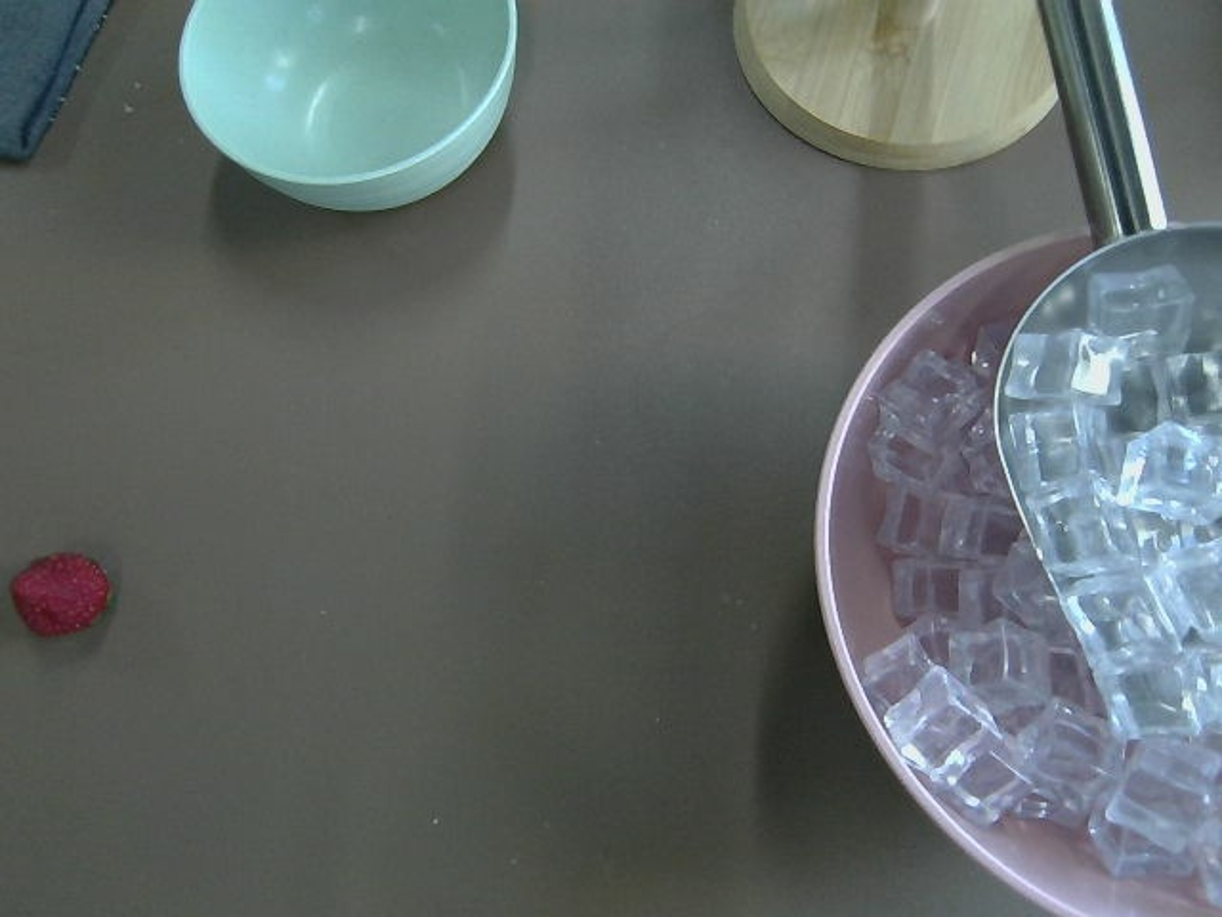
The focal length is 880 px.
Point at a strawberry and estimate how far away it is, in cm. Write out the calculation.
Location: (62, 593)
Edges: (50, 557), (74, 630)
Apparent size = √((74 - 50)² + (630 - 557)²) = 77 px
Real size ≈ 2.8 cm
Distance = focal length · real size / apparent size = 880 · 2.8 / 77 = 32.0 cm
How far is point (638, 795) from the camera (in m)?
0.32
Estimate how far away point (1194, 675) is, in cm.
23.6
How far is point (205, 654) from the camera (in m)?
0.34
